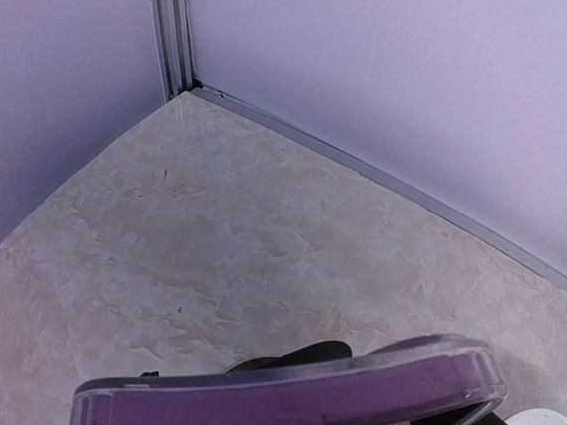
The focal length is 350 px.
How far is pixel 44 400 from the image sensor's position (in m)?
0.199

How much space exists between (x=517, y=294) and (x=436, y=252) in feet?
0.316

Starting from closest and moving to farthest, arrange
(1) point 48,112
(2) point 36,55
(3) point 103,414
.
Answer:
(3) point 103,414 → (2) point 36,55 → (1) point 48,112

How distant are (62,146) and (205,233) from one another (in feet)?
0.708

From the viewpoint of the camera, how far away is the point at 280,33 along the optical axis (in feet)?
1.099

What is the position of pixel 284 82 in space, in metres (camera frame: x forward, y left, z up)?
(0.379, -0.001, 0.146)

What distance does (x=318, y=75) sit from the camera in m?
0.347

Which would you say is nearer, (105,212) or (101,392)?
(101,392)

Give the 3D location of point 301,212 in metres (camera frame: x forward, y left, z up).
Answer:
(0.323, -0.017, 0.000)

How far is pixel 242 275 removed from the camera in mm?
280

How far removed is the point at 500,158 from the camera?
285mm

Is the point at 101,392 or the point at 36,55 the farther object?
the point at 36,55

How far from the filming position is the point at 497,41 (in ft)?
0.719

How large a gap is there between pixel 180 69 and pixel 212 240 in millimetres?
264

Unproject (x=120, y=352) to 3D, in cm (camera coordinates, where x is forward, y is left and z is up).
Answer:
(23.2, 12.3, -10.5)

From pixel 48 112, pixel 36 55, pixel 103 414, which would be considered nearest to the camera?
pixel 103 414

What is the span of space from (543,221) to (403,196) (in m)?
0.155

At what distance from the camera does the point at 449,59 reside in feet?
0.838

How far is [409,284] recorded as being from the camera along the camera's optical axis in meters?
0.284

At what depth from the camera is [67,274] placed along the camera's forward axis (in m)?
0.264

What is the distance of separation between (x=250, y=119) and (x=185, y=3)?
170 mm

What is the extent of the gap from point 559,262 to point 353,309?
25.5cm
